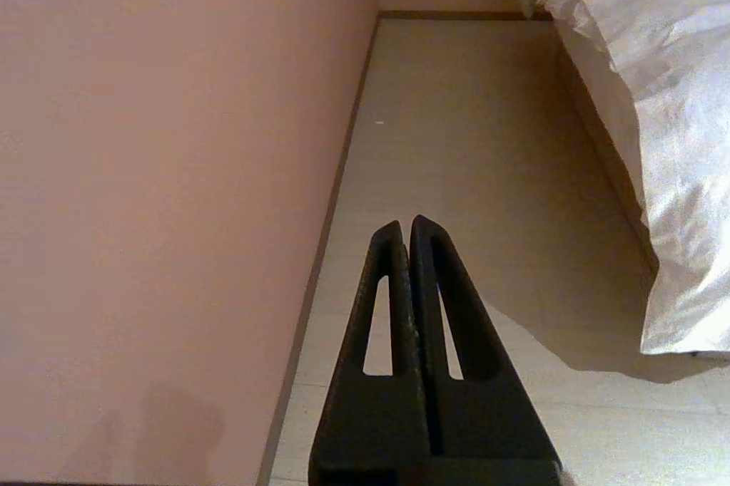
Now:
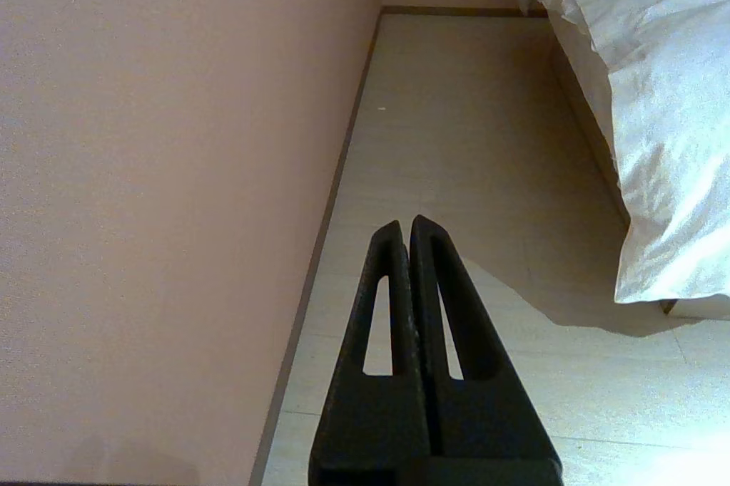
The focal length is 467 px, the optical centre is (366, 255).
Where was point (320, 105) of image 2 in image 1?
[311, 129]
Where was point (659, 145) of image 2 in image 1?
[696, 186]
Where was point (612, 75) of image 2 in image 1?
[639, 104]
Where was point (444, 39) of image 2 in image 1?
[444, 46]
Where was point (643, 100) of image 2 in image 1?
[676, 133]
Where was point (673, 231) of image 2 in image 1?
[711, 281]
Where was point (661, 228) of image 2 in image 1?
[698, 277]
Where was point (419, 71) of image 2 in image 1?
[418, 81]
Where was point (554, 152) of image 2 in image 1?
[564, 170]
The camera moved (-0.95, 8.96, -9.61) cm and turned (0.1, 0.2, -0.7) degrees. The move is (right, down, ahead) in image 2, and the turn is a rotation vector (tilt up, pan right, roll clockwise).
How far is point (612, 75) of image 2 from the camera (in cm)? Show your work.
Same point in image 1: (639, 104)
Lens distortion: small
Corrected for the turn = (639, 104) rotated by (-0.1, -0.2, 0.7) degrees = (638, 109)
Disparity in y = 109 - 75 = 34 px
Pixels from centre = 109 - 255 = -146 px
Depth = (focal length * move down - pixels from centre * move ahead) / disparity = (467 * 8.96 - (-146) * (-9.61)) / 34 = (4184.32 - 1403.06) / 34 = 2781.26 / 34 = 81.8 cm
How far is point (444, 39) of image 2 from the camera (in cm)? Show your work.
Same point in image 1: (444, 46)
Lens distortion: small
Corrected for the turn = (444, 46) rotated by (-0.1, -0.2, 0.7) degrees = (445, 48)
Disparity in y = 48 - 39 = 9 px, too small to triangulate
Estimated depth: about 233.7 cm
